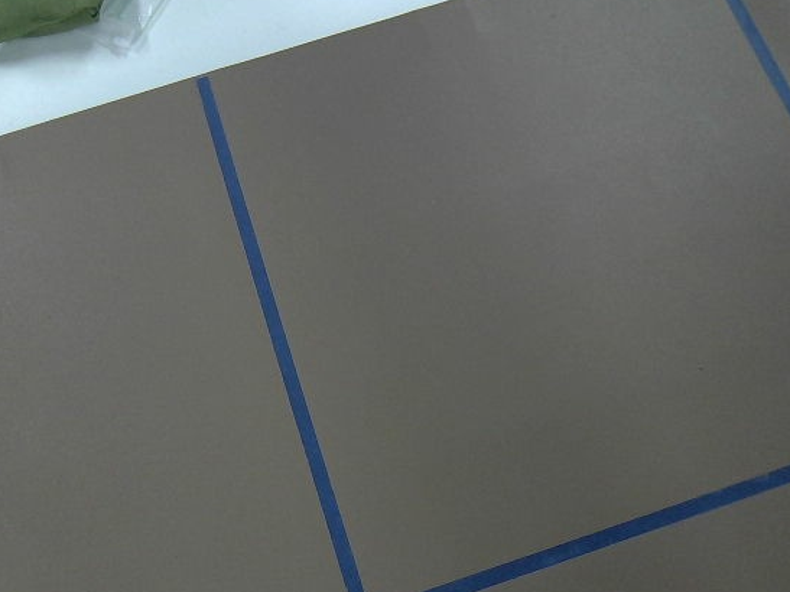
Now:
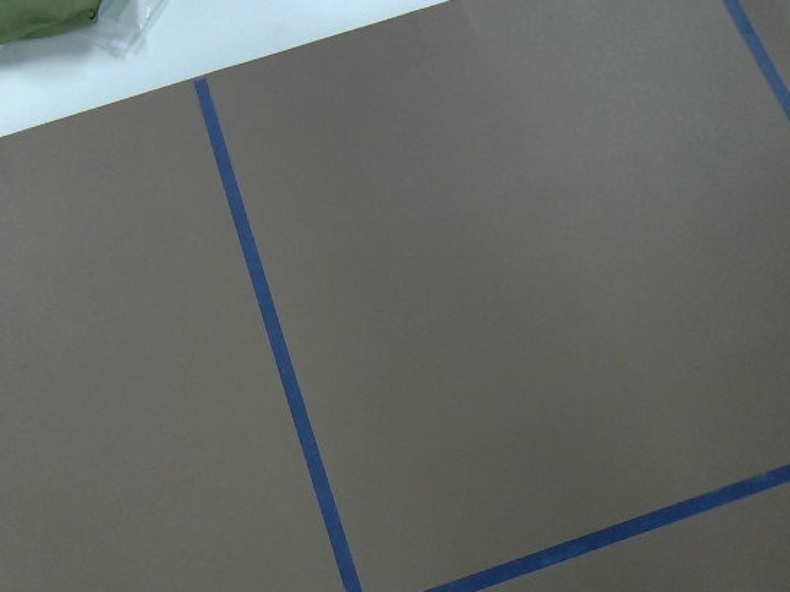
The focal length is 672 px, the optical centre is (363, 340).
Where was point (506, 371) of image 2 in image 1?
[508, 370]
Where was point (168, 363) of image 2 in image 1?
[169, 361]
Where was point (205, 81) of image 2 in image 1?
[207, 79]
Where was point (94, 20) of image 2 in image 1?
[96, 19]
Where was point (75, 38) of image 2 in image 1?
[77, 36]
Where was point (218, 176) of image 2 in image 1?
[220, 174]
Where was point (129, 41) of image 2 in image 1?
[131, 39]
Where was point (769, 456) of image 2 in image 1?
[772, 456]
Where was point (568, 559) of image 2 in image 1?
[570, 558]
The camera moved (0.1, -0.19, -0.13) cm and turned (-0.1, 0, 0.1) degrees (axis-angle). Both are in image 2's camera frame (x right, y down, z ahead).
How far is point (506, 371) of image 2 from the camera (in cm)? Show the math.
In image 1: (508, 370)
Lens distortion: small
With the camera's turn undone = (508, 370) rotated by (0.1, 0, -0.1) degrees = (508, 369)
Shift in x = 508 - 506 = 2 px, too small to triangulate
Depth ≈ 44.4 cm
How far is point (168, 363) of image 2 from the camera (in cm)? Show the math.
In image 1: (169, 361)
Lens distortion: small
With the camera's turn undone = (169, 361) rotated by (0.1, 0, -0.1) degrees = (169, 360)
Shift in y = 360 - 363 = -3 px, too small to triangulate
Depth ≈ 45.2 cm
